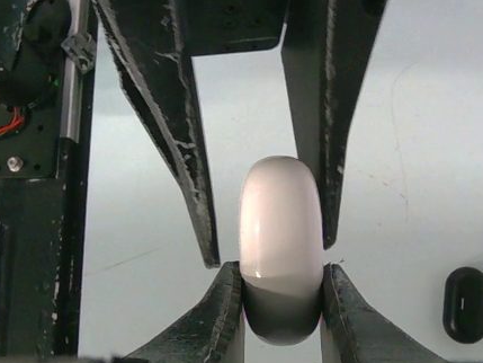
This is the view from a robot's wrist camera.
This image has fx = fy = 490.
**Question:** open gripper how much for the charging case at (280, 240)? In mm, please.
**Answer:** roughly 22 millimetres

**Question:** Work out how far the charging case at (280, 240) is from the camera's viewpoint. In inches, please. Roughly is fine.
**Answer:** roughly 5 inches

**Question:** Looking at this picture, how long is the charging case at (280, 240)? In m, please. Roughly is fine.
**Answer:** roughly 0.05 metres

